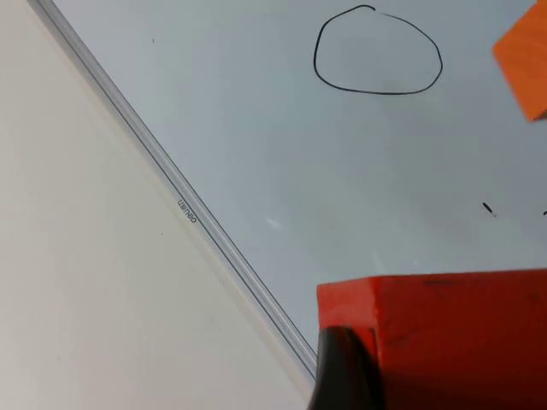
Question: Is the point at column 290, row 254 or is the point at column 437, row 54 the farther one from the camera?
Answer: the point at column 437, row 54

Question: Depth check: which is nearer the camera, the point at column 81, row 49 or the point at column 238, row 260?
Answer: the point at column 238, row 260

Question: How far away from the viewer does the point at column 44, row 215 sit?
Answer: 39.9 centimeters

